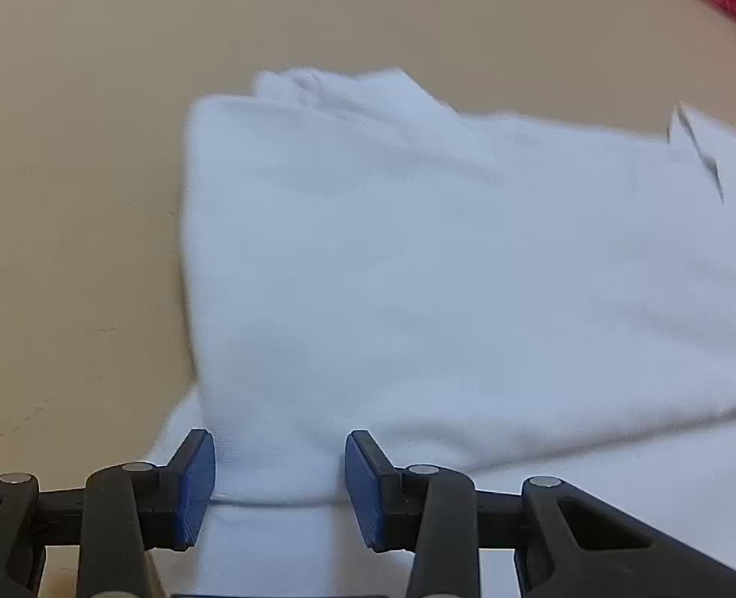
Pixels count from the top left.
<question>How big is the depth gap between the spot at (698, 143) and the spot at (168, 114)? Report lengths in centimetres. Just the number.</question>
<answer>7.3</answer>
<question>How far apart are the spot at (260, 378) and the spot at (698, 143) in real space, point to point? Report lengths in centimetres. Just the number.</question>
<answer>37.5</answer>
<question>What's the camera's distance to the spot at (11, 204)? Report lengths in centimetres. Just the number.</question>
<answer>23.0</answer>
<question>Please tell me the depth of the spot at (260, 378) as seen from the camera. Report lengths in centimetres. Just the number.</question>
<answer>17.3</answer>
<question>which is deeper the spot at (555, 586) or the spot at (176, 393)</question>
<answer>spot at (176, 393)</answer>
<question>If you stretched a string from the spot at (11, 204) straight to the spot at (176, 393), how long would it be? Report lengths in centimetres. Just the number.</question>
<answer>14.0</answer>
